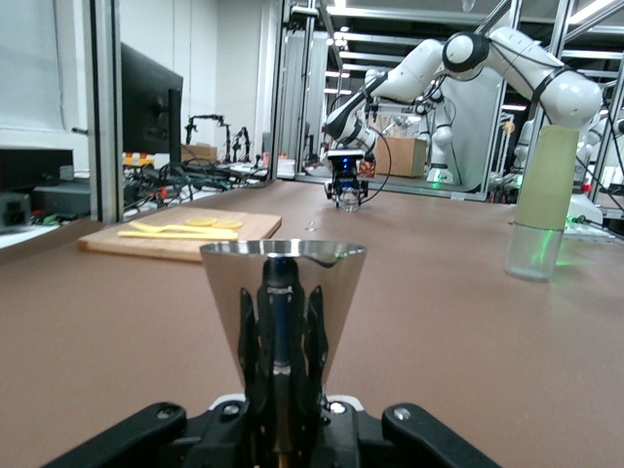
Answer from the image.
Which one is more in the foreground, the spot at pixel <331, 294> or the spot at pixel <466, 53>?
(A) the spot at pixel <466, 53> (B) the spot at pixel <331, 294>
(B) the spot at pixel <331, 294>

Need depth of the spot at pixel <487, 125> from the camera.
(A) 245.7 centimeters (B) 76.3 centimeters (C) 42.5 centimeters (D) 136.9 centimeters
(A) 245.7 centimeters

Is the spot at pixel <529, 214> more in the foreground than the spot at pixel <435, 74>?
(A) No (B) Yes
(B) Yes

